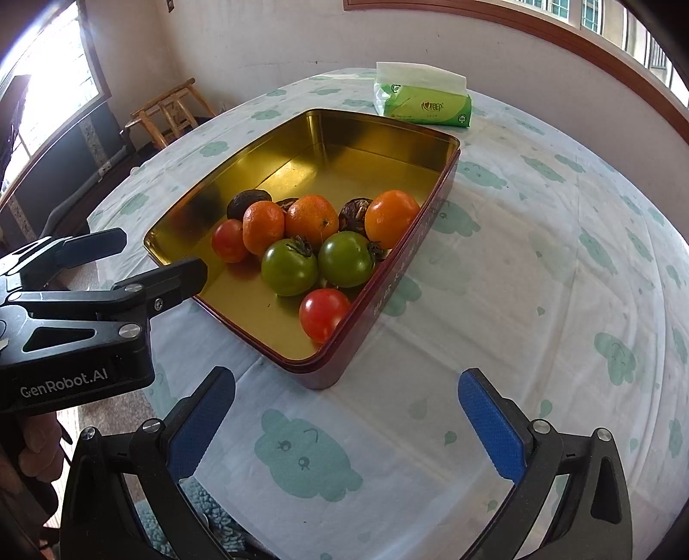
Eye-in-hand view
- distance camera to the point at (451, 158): 17.9 cm.
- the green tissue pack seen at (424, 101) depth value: 28.1 cm.
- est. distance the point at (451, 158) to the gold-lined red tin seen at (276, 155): 18.0 cm.
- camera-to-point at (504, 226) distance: 20.7 cm.
